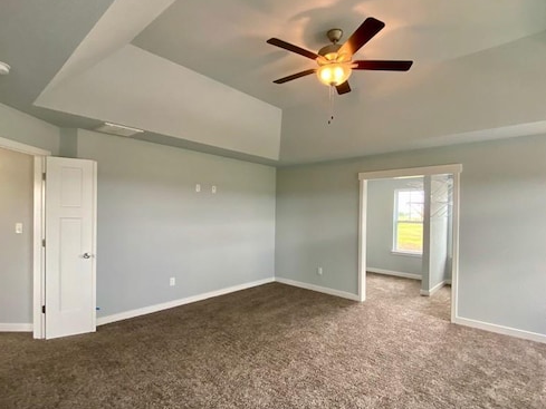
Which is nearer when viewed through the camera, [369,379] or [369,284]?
[369,379]

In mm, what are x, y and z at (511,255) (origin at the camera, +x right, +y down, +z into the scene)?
(2949, 641, 3617)

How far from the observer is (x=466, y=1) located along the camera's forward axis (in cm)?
237

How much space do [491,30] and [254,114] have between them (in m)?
2.93

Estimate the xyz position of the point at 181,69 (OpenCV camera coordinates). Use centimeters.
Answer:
(-107, -157, 357)

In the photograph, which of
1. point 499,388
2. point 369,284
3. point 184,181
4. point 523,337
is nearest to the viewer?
point 499,388

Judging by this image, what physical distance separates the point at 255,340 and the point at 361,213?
2.74 m

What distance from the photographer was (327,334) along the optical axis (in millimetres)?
3535

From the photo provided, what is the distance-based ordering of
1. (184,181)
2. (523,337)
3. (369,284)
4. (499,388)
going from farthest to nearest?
(369,284) → (184,181) → (523,337) → (499,388)

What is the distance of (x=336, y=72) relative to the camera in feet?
8.62

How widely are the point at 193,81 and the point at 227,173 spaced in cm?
187

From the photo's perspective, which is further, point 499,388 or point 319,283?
point 319,283

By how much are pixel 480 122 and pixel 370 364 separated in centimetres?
288

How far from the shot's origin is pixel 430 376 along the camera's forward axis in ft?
8.65

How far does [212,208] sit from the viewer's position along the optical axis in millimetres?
5097

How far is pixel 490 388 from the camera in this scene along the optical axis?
245cm

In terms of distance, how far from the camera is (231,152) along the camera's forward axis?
477cm

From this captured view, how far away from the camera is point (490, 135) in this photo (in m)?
3.59

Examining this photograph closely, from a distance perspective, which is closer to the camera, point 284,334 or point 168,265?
point 284,334

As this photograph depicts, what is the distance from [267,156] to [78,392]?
3927 millimetres

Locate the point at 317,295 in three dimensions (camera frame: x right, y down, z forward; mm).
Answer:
(789, 1630, 5195)

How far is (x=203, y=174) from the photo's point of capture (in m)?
4.97

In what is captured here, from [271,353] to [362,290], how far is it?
241 cm
